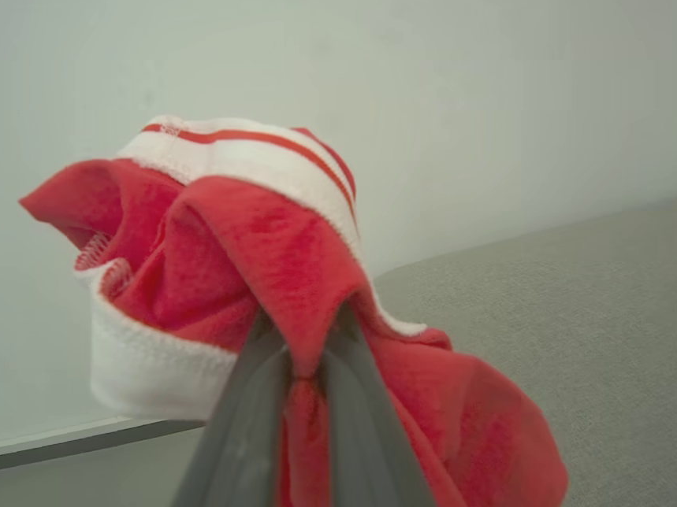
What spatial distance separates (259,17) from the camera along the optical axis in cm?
48.4

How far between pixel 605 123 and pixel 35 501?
1150 millimetres

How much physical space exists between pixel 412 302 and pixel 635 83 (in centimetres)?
49.7

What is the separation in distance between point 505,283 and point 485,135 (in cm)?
27.7

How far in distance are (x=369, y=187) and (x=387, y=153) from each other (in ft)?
0.179

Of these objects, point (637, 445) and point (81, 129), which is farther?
point (81, 129)

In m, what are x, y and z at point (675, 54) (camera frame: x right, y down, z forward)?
(0.492, -0.291, 0.568)

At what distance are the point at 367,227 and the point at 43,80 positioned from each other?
1.576 ft

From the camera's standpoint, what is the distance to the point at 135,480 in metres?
0.637

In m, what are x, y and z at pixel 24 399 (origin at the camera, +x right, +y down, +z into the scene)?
(-0.570, 0.264, 0.638)

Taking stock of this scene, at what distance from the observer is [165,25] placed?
0.471 metres

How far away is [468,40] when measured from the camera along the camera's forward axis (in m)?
0.528

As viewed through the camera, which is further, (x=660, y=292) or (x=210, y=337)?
(x=660, y=292)

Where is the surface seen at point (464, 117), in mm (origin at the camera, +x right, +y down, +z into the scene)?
(181, -195, 566)

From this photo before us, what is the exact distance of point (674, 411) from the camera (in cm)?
23.4

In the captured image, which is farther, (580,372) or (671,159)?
(671,159)

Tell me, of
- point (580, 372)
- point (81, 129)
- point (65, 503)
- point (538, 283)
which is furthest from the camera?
point (65, 503)

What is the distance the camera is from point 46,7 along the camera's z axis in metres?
0.443

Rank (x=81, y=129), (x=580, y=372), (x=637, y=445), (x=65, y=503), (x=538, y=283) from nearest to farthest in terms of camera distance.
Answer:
(x=637, y=445) < (x=580, y=372) < (x=538, y=283) < (x=81, y=129) < (x=65, y=503)

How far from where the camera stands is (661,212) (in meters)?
0.464

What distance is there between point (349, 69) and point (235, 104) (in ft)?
0.522

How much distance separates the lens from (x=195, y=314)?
3.68 inches

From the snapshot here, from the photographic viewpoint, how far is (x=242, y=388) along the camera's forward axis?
2.75 inches
